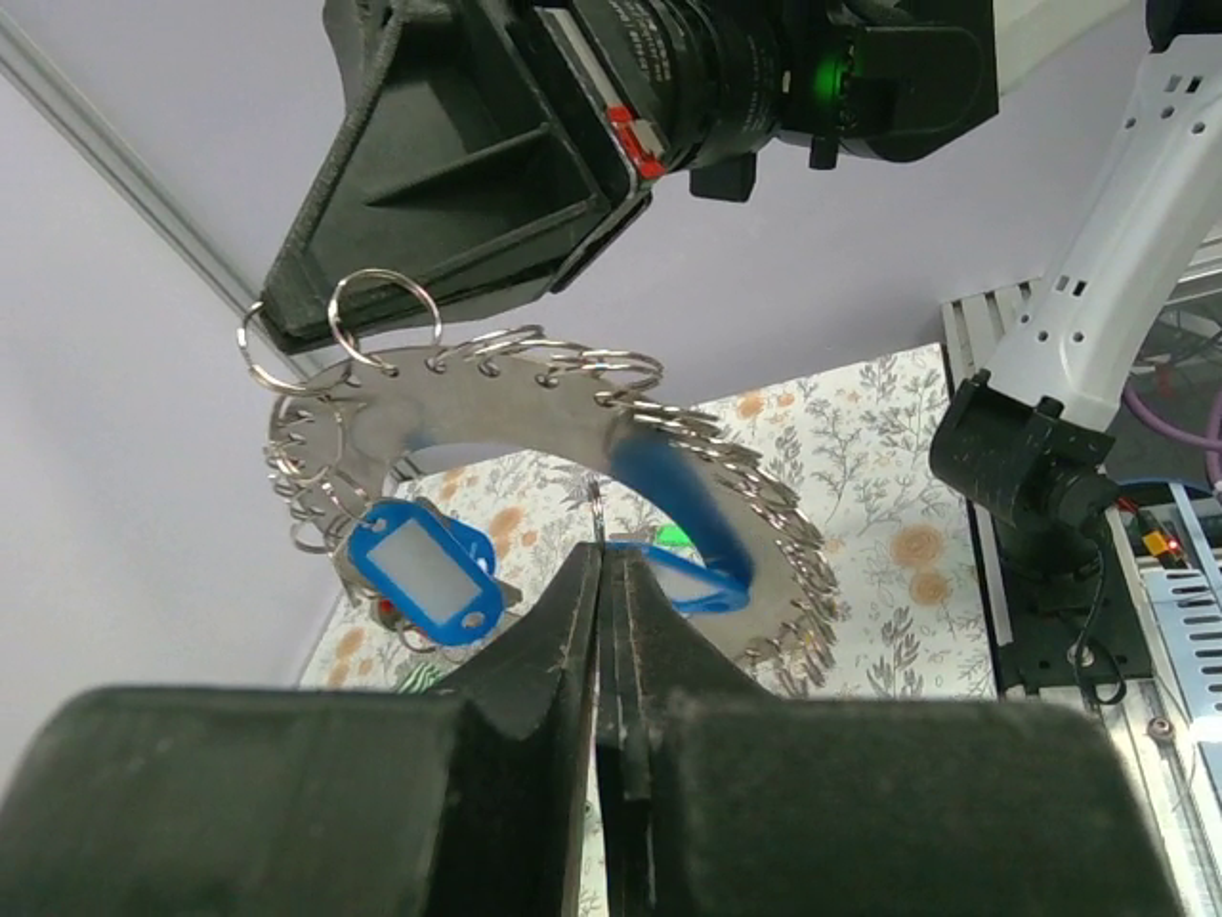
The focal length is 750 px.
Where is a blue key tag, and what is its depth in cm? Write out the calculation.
Position in the image: (401, 549)
Opposite edges: (396, 604), (459, 541)
Size in the image = sqrt((459 - 396)^2 + (604 - 541)^2) = 89 px
Actual size: about 2.1 cm
Depth = focal length * actual size / size in the image = 750 * 2.1 / 89 = 17.7 cm
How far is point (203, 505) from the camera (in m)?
0.805
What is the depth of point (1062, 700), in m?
0.442
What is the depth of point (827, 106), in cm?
24.9
